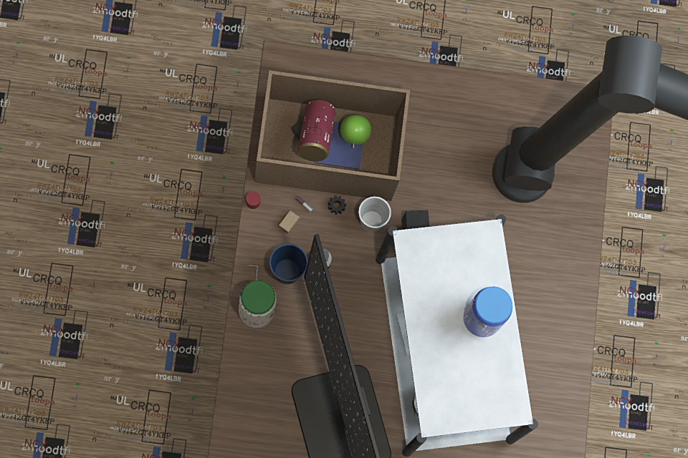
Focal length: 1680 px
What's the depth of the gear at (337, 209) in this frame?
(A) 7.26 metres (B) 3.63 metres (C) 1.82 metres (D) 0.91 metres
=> B
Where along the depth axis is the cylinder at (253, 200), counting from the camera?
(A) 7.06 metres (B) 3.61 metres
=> B
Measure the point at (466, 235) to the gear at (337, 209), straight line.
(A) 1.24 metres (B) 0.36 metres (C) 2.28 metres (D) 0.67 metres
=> B
